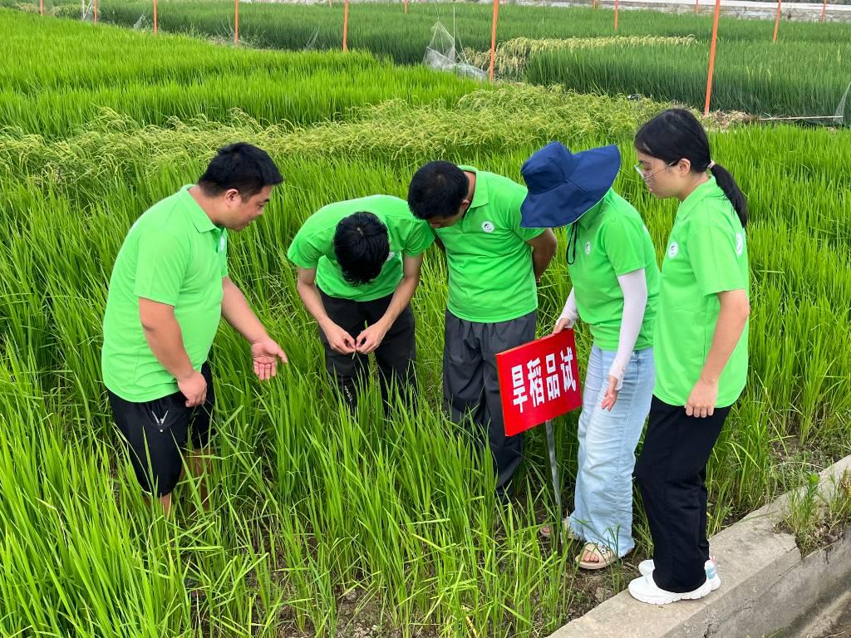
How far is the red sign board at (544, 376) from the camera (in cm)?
235.4
